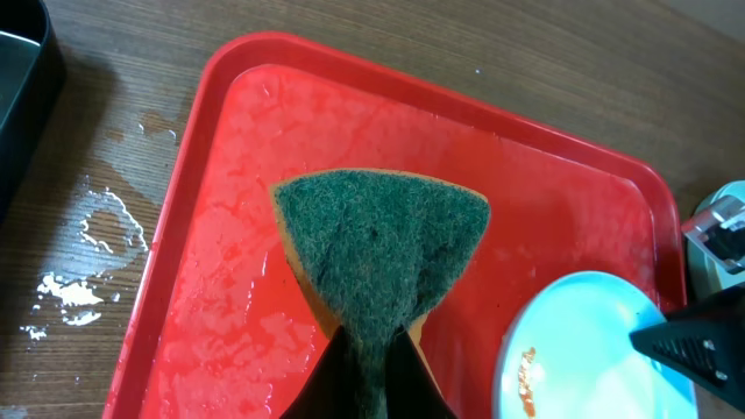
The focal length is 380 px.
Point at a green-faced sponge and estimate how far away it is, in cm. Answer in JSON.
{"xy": [381, 228], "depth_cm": 9.4}
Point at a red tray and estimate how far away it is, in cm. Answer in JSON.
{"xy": [304, 109], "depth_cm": 24.8}
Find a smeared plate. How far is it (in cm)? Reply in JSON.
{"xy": [594, 380], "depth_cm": 28.8}
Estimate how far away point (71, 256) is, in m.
0.190
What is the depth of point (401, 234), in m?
0.094
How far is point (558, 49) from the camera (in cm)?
35.6
